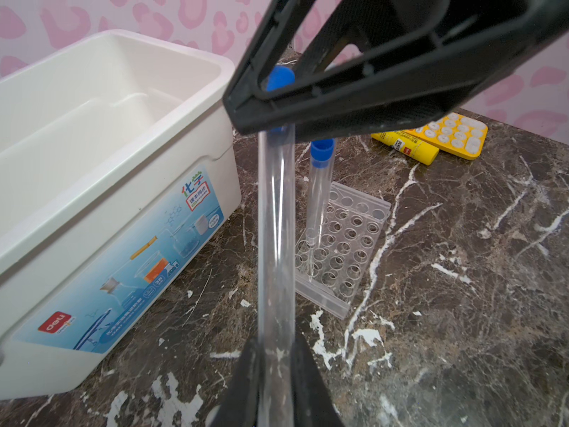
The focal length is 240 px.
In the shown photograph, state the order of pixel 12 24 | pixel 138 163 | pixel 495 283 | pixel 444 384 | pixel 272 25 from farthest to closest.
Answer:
pixel 12 24, pixel 495 283, pixel 444 384, pixel 138 163, pixel 272 25

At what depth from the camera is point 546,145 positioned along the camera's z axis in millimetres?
370

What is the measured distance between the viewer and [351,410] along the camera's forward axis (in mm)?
214

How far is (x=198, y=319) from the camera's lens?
10.32 inches

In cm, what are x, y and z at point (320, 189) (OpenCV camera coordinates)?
(2.9, -1.9, 20.1)

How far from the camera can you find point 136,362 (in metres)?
0.242

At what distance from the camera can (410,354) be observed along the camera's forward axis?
23.4 centimetres

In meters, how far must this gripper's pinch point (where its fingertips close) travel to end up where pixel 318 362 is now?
0.168

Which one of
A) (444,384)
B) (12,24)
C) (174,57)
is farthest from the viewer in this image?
(12,24)

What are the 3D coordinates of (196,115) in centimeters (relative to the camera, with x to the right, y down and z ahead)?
(-6.9, -7.2, 18.5)

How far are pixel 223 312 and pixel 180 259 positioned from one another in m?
0.075

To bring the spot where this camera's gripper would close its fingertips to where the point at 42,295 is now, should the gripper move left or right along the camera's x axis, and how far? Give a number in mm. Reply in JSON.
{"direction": "left", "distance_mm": 160}

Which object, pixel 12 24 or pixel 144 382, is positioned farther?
pixel 12 24

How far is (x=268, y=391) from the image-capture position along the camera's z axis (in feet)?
0.276

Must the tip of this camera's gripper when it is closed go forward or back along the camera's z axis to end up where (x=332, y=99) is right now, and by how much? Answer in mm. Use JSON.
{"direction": "back", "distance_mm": 22}

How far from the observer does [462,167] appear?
357mm

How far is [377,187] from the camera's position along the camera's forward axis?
34.7cm

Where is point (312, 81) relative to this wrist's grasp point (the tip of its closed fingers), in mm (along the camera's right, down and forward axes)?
(13, -89, -20)

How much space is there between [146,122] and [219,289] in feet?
0.867

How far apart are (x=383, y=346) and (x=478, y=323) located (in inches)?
3.85

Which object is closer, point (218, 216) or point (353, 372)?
point (353, 372)

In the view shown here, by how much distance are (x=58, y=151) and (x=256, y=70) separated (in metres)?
0.344

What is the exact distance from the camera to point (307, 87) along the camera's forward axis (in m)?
0.076

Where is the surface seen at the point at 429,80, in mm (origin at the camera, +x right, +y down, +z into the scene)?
(37, -32, 63)

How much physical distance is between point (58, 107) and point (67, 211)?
9.17 inches

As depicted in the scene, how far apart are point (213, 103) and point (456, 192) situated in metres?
0.328

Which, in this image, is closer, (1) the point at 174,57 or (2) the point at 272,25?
(2) the point at 272,25
